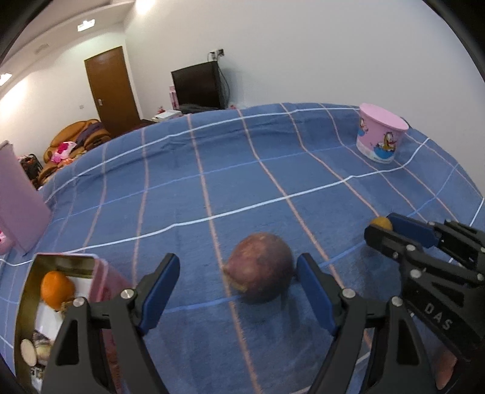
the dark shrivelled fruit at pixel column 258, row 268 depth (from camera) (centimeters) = 10.9
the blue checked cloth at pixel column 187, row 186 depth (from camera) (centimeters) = 24.5
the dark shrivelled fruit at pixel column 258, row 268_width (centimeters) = 4.5
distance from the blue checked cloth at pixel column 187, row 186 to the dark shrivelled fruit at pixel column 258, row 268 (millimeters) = 171
